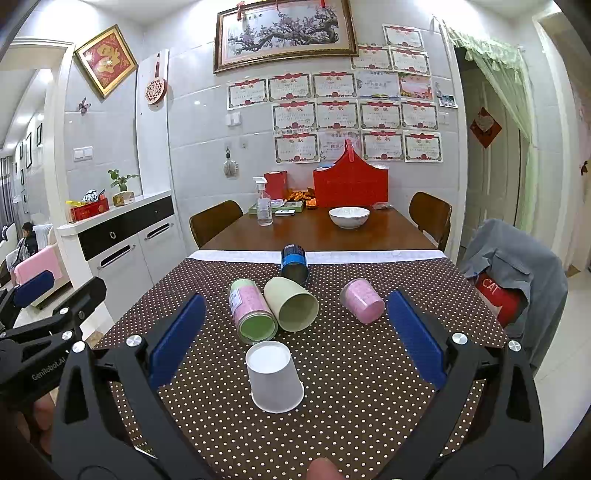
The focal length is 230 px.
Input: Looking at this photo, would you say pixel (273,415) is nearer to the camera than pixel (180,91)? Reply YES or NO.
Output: YES
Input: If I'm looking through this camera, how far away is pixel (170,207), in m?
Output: 1.56 m
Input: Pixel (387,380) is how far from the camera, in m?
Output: 0.26 m
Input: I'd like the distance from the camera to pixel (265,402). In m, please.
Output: 0.23 m
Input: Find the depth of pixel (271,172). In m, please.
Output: 1.45 m
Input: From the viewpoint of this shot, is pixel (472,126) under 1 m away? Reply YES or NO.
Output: NO
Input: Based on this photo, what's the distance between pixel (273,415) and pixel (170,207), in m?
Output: 1.69 m
